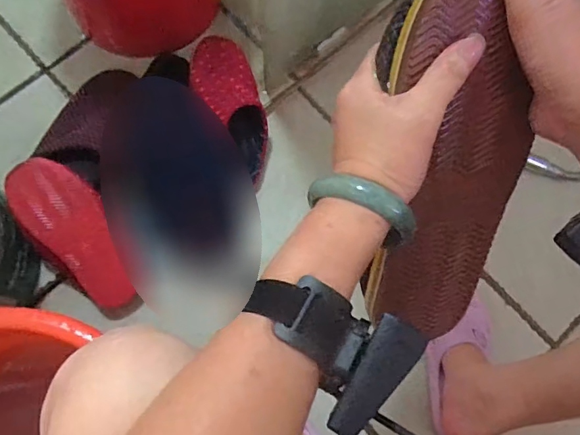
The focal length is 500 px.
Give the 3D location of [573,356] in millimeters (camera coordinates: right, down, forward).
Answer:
(300, 147, 534)

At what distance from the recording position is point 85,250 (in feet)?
2.35

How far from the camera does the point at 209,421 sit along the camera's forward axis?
0.22 m

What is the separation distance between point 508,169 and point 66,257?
0.58 m

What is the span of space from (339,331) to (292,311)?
0.03 meters

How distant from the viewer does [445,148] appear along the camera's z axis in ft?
1.07

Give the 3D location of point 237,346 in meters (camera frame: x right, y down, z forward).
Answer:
(-0.026, 0.063, 0.246)

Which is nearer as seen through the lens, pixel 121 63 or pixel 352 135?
pixel 352 135

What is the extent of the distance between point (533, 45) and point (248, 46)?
0.65 m

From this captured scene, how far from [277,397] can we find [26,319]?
326 mm

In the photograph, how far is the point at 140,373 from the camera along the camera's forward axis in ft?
0.92

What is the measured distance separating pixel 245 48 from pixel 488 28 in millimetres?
629

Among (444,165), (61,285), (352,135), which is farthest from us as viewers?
(61,285)

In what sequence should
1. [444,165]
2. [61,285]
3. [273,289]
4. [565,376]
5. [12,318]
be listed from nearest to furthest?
[273,289]
[444,165]
[12,318]
[565,376]
[61,285]

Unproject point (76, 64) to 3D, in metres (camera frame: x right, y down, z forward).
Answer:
(-0.369, -0.264, 0.872)

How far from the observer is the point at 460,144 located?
0.33 metres

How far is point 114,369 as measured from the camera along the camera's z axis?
0.28 meters

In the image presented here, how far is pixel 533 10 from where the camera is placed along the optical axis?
0.920 feet

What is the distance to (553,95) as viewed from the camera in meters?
0.28

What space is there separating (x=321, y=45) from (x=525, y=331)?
577 millimetres

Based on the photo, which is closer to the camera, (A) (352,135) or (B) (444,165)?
(A) (352,135)

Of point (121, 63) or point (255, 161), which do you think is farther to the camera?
point (121, 63)

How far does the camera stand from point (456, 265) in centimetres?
37.7
